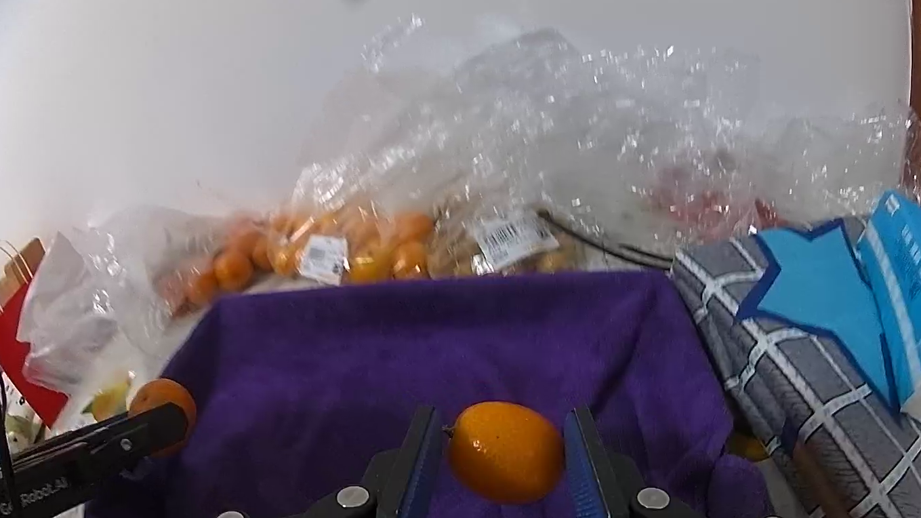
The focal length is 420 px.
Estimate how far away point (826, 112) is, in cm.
29.3
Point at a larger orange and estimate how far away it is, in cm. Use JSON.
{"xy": [503, 446], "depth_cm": 11.1}
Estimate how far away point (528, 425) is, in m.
0.115
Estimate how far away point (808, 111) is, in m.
0.298
